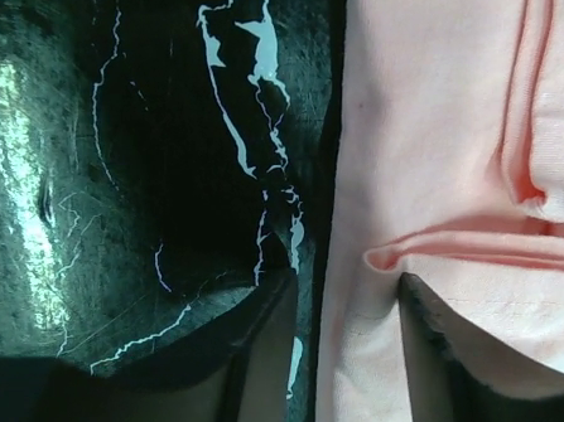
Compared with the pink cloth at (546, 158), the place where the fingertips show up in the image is lower.
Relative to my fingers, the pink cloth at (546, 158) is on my right.
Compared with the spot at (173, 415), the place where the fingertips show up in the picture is higher.
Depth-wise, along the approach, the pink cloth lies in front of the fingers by 3cm.
